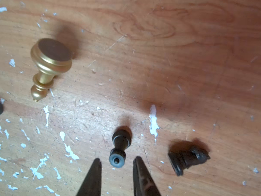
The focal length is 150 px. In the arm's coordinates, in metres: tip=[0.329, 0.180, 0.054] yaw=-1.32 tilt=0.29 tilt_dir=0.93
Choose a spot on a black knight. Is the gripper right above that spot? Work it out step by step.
Black knight: at (188, 158)
Where the gripper would land: (123, 145)
Offset right in the image ≈ 0.052 m
Offset up in the image ≈ -0.012 m
Image right, in the arm's axes = (cos(yaw), sin(yaw)) = (cos(-1.32), sin(-1.32)) = (0.248, -0.969)
Image up, in the arm's axes = (-sin(yaw), cos(yaw)) = (0.969, 0.248)
Move = offset right · image right + offset up · image up = 0.052 · (0.248, -0.969) + (-0.012) · (0.969, 0.248) = (0.001, -0.053) m
New position = tip + move = (0.329, 0.180) + (0.001, -0.053) = (0.330, 0.127) m
Length of the move = √(0.001² + (-0.053)²) = 0.053 m
Lined up (within 0.02 m)? 0.053 ≥ 0.02, so no
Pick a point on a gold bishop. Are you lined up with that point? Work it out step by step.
Gold bishop: at (49, 64)
Where the gripper would land: (123, 145)
Offset right in the image ≈ -0.052 m
Offset up in the image ≈ 0.060 m
Image right, in the arm's axes = (cos(yaw), sin(yaw)) = (cos(-1.32), sin(-1.32)) = (0.248, -0.969)
Image up, in the arm's axes = (-sin(yaw), cos(yaw)) = (0.969, 0.248)
Move = offset right · image right + offset up · image up = -0.052 · (0.248, -0.969) + 0.060 · (0.969, 0.248) = (0.045, 0.065) m
New position = tip + move = (0.329, 0.180) + (0.045, 0.065) = (0.374, 0.245) m
Length of the move = √(0.045² + 0.065²) = 0.079 m
Lined up (within 0.02 m)? 0.079 ≥ 0.02, so no
